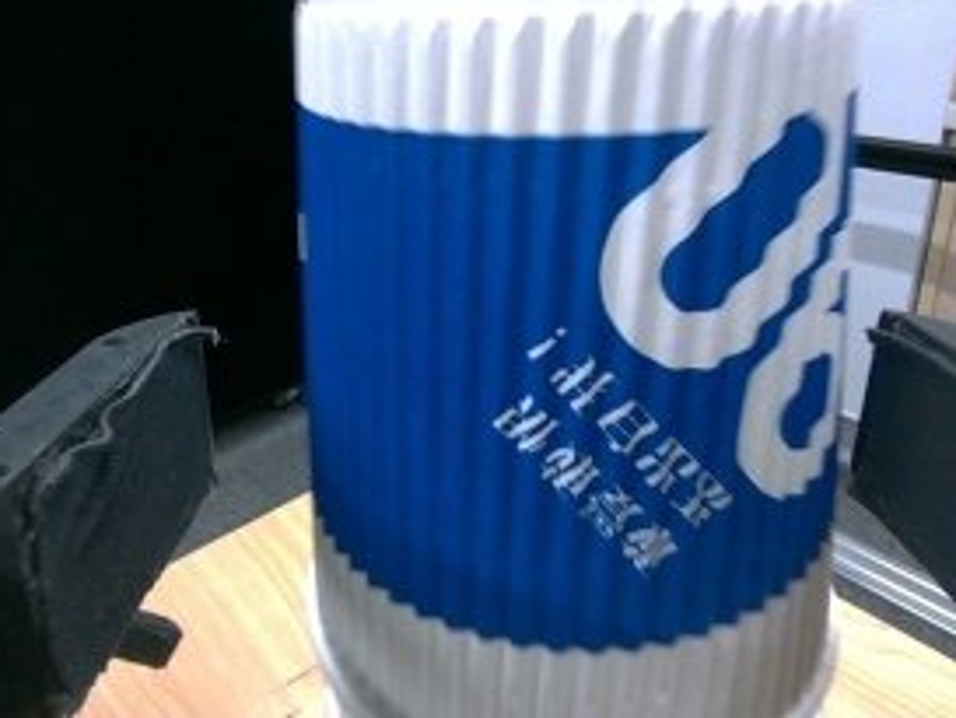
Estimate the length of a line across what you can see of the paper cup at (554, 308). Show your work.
True span ≈ 5.8 cm
Edge pixels: (306, 308), (842, 308)
Apparent span = 842 - 306 = 536 px
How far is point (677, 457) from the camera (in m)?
0.07
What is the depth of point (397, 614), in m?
0.09
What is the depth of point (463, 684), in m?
0.08
